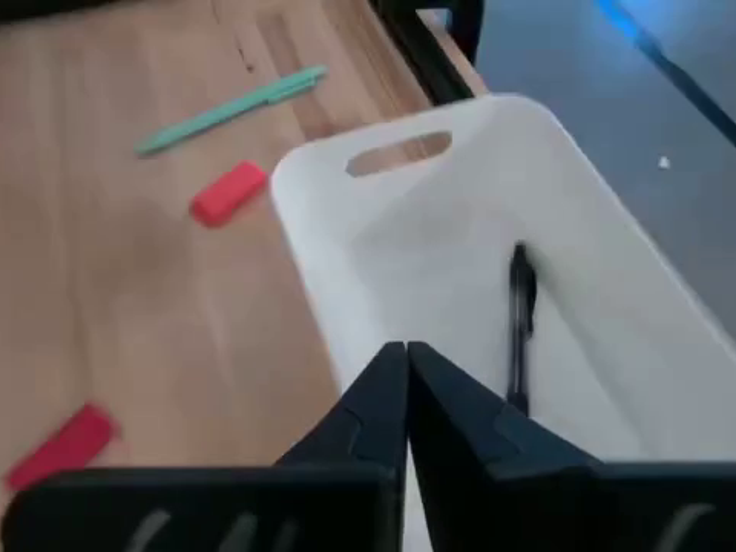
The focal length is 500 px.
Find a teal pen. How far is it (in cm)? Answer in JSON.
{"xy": [298, 83], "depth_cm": 35.8}
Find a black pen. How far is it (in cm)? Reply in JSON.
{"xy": [523, 281], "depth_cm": 27.1}
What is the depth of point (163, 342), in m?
0.263
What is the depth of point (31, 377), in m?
0.252
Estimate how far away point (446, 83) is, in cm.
35.3
